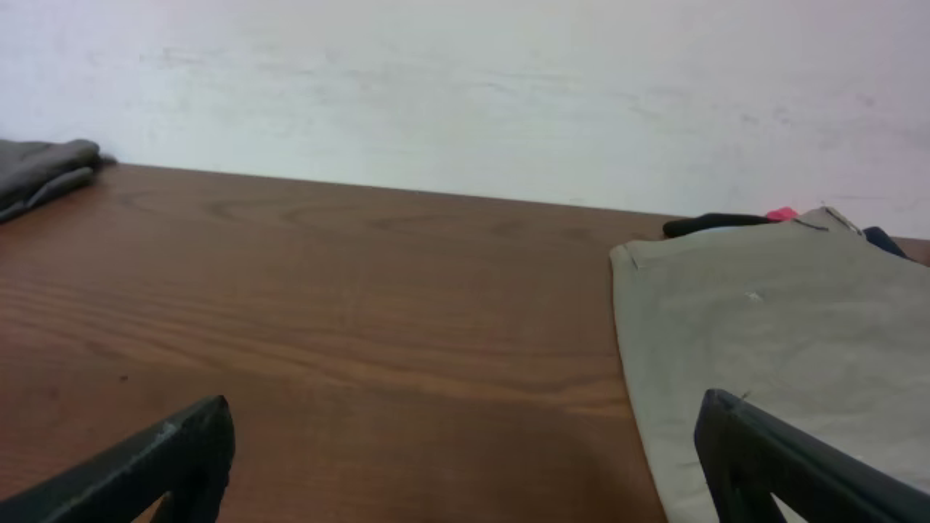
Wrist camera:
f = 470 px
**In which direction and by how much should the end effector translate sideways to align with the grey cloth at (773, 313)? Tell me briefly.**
It's 23.7 cm right.

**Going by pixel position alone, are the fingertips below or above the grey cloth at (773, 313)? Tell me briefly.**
The fingertips appear below the grey cloth at (773, 313) in the picture.

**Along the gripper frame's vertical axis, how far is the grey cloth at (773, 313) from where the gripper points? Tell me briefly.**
The gripper should go 11.4 cm down.

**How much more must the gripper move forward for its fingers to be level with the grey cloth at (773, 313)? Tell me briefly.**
Around 23.8 cm forward.

